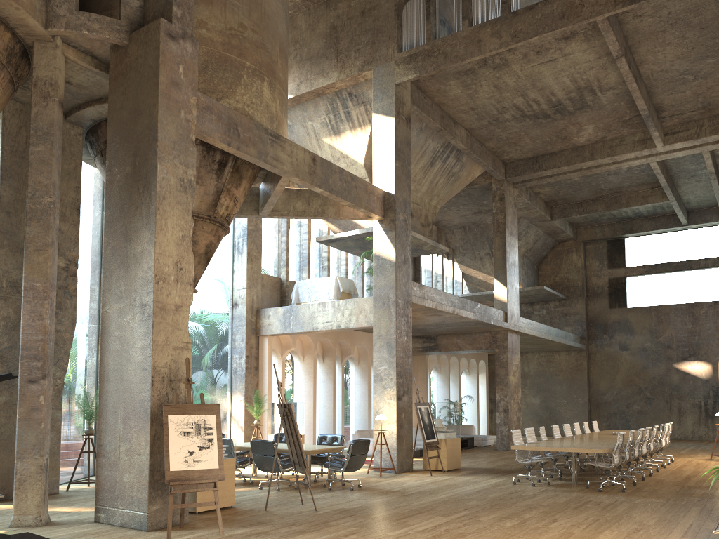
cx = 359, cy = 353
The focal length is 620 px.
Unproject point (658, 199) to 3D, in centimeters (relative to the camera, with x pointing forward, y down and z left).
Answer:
(2255, -560, -1095)

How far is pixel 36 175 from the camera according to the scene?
26.4ft

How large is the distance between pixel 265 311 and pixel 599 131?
10939 mm

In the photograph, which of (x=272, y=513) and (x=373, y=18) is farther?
(x=373, y=18)

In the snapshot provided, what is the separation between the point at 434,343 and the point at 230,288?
109ft

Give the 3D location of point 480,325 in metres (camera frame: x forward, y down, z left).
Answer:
(18.55, -0.83, -3.64)

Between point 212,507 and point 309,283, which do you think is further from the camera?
point 309,283

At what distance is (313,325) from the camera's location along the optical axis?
15465 millimetres

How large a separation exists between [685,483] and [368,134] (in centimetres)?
1083

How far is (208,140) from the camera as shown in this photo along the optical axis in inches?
384

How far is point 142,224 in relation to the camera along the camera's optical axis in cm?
784

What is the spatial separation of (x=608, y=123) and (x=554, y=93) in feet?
8.78

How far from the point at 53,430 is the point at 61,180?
422 centimetres

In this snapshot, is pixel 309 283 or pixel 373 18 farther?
pixel 309 283

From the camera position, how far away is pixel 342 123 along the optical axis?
16.0m

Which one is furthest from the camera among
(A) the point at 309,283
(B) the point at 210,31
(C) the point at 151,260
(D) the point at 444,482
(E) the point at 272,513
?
(A) the point at 309,283

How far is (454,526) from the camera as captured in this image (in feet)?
25.3

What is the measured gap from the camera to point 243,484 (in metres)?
11.6

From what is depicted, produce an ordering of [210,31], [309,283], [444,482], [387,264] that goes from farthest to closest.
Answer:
[309,283] → [387,264] → [444,482] → [210,31]

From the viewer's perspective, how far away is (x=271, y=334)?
16234mm

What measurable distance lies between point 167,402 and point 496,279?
571 inches

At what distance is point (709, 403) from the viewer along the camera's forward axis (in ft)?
81.3

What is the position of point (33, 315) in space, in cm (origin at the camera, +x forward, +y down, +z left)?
(792, -48, 419)
